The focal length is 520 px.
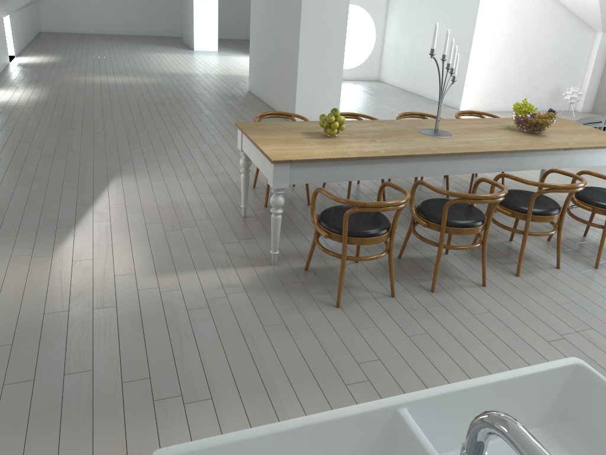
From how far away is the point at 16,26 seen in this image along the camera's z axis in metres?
12.4

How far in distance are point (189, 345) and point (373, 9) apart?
34.3 feet

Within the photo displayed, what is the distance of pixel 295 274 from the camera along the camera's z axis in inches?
142

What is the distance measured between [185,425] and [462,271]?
7.58 ft

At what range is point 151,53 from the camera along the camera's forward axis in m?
14.2

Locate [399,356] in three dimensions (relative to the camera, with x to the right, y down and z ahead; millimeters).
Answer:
(525, 789, 2865)

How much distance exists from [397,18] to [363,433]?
11447 mm

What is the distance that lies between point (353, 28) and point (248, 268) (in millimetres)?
16843

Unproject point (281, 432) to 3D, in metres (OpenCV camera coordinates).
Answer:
(-0.04, 0.42, 1.01)

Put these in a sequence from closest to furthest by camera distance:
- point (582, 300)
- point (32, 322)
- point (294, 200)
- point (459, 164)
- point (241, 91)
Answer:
point (32, 322) < point (582, 300) < point (459, 164) < point (294, 200) < point (241, 91)

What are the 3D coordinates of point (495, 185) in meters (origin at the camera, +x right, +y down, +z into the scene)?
(1.29, -0.17, 3.51)

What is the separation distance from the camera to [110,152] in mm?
5865

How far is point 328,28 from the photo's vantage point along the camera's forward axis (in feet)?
24.0

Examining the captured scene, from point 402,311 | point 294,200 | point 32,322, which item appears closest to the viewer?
point 32,322

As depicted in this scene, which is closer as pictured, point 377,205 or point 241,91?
point 377,205

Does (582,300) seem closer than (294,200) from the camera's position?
Yes

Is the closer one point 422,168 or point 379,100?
point 422,168

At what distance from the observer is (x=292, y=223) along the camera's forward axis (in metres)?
4.42

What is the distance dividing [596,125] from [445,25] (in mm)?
3474

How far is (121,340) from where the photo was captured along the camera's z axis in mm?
2826

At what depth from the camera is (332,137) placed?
13.0ft

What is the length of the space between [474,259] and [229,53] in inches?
504

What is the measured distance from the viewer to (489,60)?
9.21m
